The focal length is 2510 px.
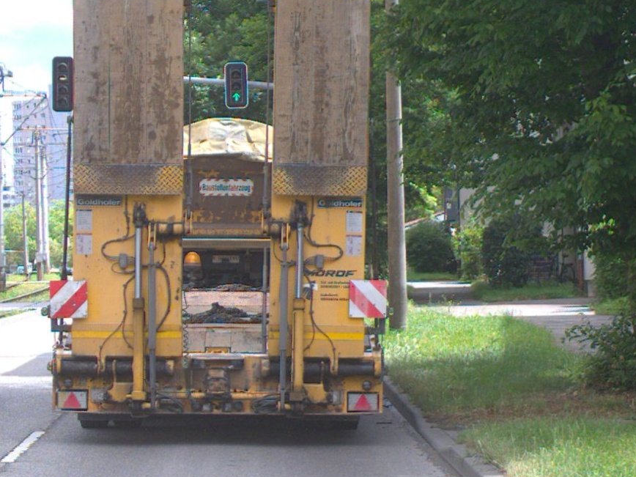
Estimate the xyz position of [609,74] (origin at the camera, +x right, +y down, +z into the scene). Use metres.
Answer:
(2.34, -1.31, 20.31)

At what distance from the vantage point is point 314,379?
60.8 ft

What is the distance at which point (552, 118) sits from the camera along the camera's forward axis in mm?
20810

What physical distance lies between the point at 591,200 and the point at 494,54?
11.4 ft

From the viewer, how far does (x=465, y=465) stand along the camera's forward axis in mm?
18064

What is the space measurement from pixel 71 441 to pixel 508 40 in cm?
467

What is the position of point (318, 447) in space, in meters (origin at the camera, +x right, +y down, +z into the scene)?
(0.00, 1.64, 19.87)

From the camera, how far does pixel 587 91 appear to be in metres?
20.5

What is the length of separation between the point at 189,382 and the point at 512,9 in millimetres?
5013

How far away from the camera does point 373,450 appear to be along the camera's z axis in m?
19.3

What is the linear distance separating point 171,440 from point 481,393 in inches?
169

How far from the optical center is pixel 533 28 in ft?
71.2

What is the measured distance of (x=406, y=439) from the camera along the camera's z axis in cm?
2042

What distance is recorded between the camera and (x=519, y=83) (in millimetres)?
20256

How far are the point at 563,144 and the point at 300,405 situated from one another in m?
5.42

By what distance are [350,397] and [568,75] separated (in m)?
3.54

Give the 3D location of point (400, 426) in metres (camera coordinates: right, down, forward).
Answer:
(0.72, 1.63, 21.96)

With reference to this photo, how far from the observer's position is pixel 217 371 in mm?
18798
